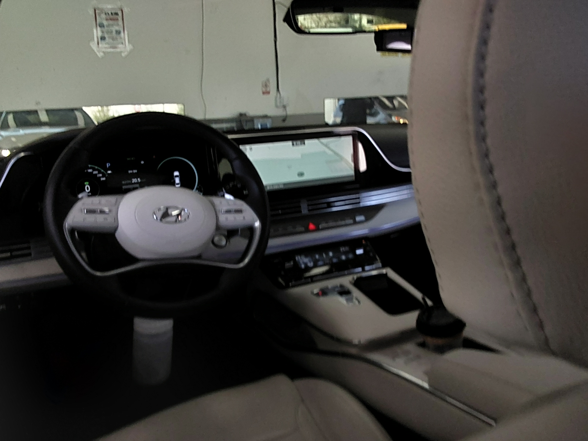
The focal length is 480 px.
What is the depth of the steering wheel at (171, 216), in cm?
83.7
